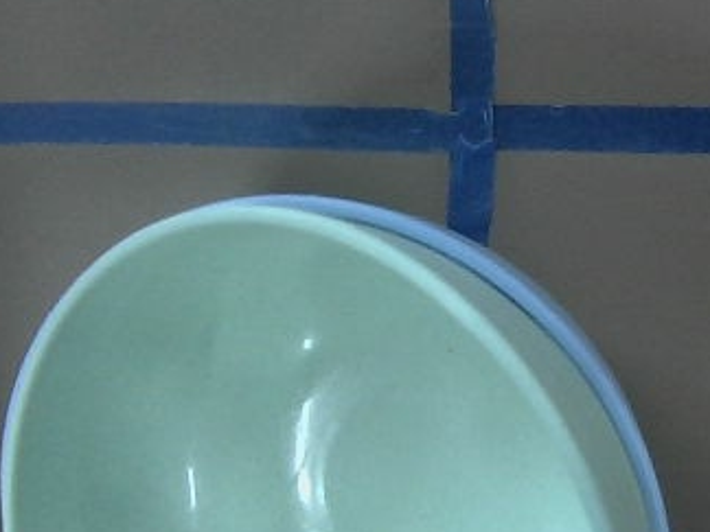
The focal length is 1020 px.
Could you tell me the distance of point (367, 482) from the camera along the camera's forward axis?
0.228m

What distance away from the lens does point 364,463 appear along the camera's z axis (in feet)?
0.747

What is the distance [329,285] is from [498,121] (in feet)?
0.169

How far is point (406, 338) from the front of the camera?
21.5 centimetres

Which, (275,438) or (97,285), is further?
(275,438)

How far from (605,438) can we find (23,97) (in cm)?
16.6

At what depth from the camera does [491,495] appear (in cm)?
21.7

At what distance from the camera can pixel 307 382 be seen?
0.224 m

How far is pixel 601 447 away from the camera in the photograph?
17.8 cm

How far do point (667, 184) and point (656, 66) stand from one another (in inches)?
0.97

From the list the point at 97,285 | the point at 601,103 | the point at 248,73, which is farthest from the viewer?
the point at 248,73

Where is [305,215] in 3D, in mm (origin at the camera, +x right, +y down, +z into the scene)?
(-9, -9, 183)

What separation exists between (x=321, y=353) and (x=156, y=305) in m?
0.038

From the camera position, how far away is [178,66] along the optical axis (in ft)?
0.804

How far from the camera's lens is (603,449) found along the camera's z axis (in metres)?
0.179

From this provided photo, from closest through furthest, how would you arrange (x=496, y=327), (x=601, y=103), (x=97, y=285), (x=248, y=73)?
(x=496, y=327) → (x=97, y=285) → (x=601, y=103) → (x=248, y=73)

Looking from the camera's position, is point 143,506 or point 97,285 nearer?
point 97,285

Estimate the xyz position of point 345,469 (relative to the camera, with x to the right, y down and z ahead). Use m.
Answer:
(-0.002, 0.046, 0.229)

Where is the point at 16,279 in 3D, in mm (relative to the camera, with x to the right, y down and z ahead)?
(-86, 3, 272)

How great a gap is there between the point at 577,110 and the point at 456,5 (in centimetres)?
3.4

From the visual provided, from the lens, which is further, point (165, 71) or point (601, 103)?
point (165, 71)

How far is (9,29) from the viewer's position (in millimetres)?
260

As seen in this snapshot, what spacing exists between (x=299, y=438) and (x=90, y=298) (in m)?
0.060
